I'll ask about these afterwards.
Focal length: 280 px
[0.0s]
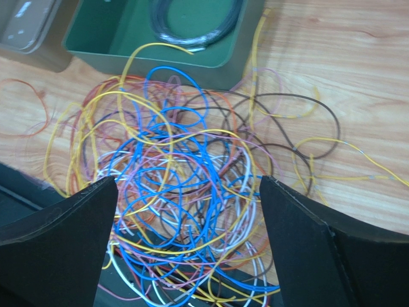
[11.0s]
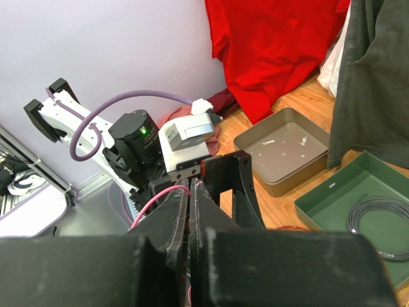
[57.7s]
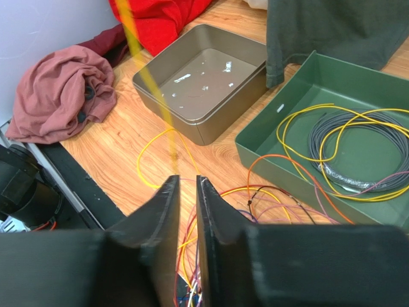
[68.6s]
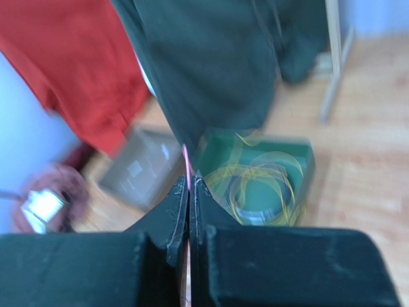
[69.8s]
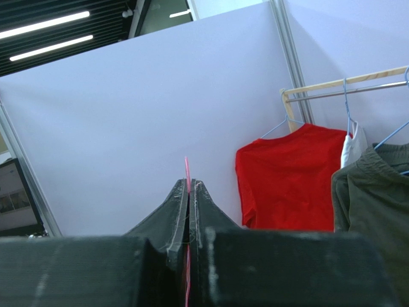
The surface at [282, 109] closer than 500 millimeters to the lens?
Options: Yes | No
No
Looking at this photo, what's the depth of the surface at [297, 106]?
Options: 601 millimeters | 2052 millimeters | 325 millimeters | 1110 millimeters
1110 millimeters
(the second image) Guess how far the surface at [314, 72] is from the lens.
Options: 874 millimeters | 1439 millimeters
874 millimeters
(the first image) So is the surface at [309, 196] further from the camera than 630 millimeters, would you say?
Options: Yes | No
No
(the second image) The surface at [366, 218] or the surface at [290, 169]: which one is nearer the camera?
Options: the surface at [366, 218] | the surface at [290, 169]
the surface at [366, 218]
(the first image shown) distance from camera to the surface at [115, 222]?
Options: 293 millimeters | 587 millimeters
293 millimeters
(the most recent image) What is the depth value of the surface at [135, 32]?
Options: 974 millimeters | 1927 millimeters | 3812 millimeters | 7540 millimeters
3812 millimeters
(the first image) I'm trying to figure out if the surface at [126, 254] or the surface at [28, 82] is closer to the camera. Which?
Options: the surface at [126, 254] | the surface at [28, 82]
the surface at [126, 254]
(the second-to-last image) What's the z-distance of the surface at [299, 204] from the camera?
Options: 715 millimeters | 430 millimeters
430 millimeters
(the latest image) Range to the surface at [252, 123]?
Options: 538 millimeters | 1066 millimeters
1066 millimeters
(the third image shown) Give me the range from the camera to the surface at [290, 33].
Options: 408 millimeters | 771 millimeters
408 millimeters
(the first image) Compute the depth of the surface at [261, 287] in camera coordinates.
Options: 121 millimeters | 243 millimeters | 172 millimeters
243 millimeters
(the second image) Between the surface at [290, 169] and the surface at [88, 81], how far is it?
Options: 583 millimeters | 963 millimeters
583 millimeters
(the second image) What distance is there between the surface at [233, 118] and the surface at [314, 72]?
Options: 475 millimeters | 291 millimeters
291 millimeters
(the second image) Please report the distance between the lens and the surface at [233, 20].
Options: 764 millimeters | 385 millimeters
764 millimeters
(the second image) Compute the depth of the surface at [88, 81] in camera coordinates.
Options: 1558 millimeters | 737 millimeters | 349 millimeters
737 millimeters
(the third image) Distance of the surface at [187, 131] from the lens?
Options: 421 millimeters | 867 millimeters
421 millimeters
